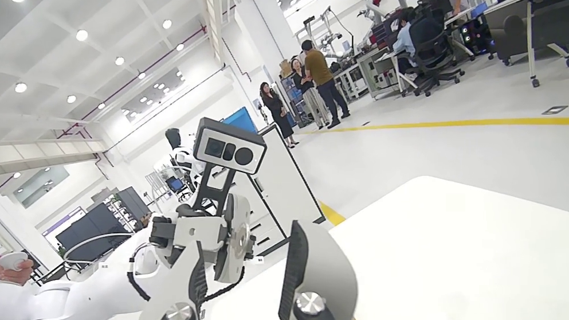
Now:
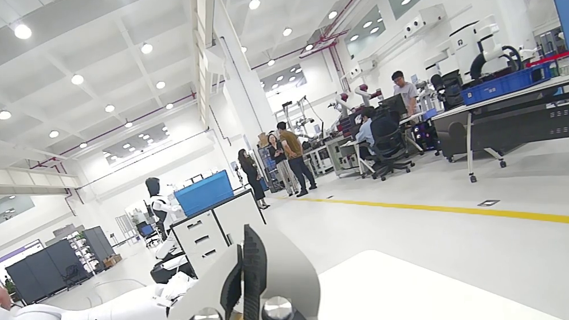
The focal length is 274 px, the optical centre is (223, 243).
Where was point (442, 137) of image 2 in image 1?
[496, 35]
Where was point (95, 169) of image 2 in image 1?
[118, 129]
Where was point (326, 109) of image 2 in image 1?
[355, 19]
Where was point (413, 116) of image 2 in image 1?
[460, 14]
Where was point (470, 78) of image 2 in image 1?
out of view
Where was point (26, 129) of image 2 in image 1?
[44, 98]
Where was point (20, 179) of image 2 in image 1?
[50, 151]
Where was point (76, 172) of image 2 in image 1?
[100, 135]
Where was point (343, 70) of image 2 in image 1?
out of view
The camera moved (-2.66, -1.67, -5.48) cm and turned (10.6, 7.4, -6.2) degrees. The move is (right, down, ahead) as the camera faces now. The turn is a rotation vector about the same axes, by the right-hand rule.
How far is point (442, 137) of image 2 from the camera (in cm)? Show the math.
In image 1: (496, 35)
Lens distortion: too large to triangulate
Depth by eye ≈ 329.0 cm
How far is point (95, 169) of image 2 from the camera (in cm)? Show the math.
In image 1: (118, 129)
Lens distortion: small
Corrected for the turn = (118, 129) rotated by (-10.6, -7.4, 6.2) degrees = (94, 168)
Disparity in x = 94 − 95 = -1 px, too small to triangulate
Depth by eye ≈ 615.9 cm
